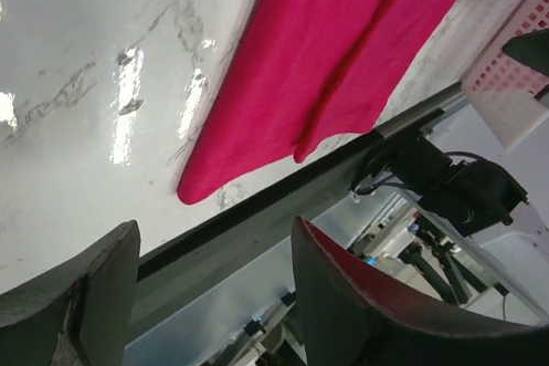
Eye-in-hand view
**Report fingertip-to-cloth at (347,9) range. Reply in plain English.**
The cloth at (347,9) is 140 mm away.

